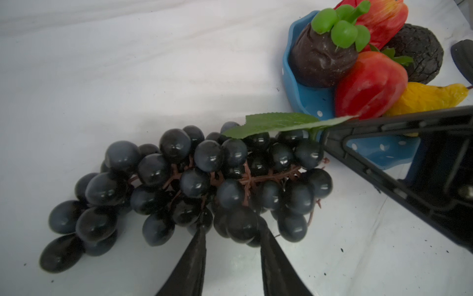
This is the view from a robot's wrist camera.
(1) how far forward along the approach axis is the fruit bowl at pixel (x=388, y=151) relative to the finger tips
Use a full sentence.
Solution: Ignoring sideways offset, the fruit bowl at pixel (x=388, y=151) is ahead of the fingertips along the gripper's pointing direction by 10.4cm.
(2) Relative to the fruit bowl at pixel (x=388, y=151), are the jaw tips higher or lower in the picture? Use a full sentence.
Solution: The jaw tips are lower in the picture.
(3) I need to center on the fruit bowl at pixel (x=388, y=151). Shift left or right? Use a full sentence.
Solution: Compared with the jaws, the fruit bowl at pixel (x=388, y=151) is off to the right.
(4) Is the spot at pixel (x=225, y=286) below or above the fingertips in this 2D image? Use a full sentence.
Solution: In the 2D image, the spot at pixel (x=225, y=286) is below the fingertips.
